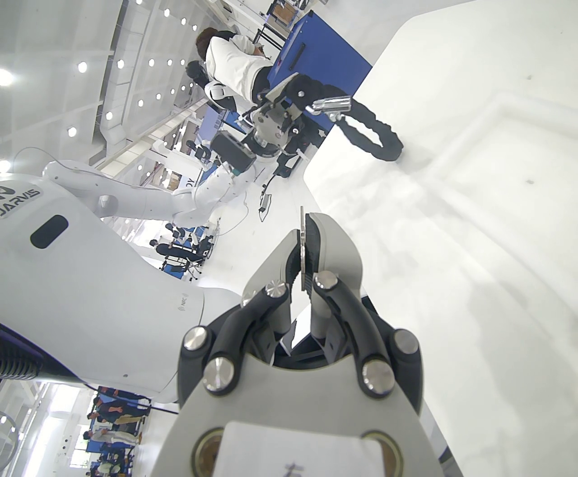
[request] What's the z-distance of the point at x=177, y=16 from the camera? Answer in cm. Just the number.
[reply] 442.0
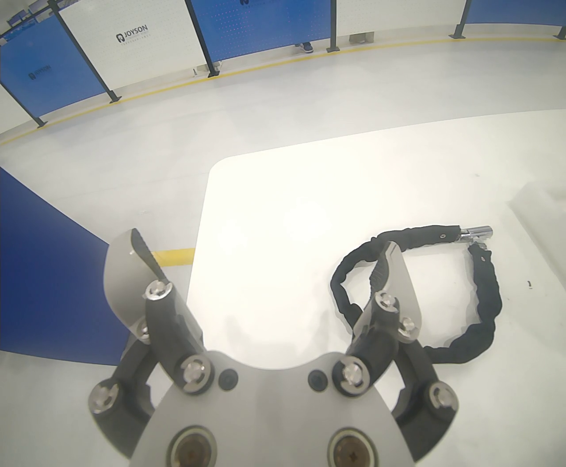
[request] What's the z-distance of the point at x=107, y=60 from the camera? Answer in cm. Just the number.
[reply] 235.1
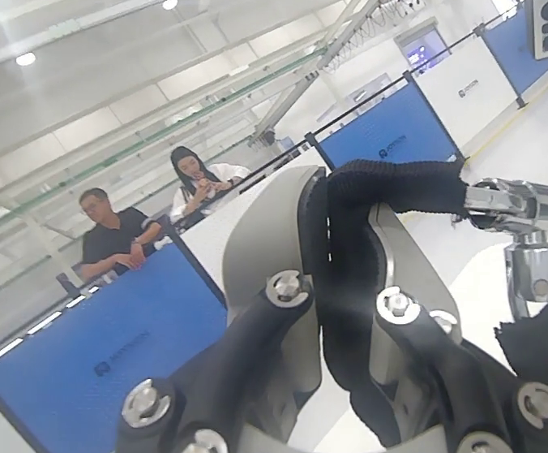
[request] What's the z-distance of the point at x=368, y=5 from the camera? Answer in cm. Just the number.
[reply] 563.5
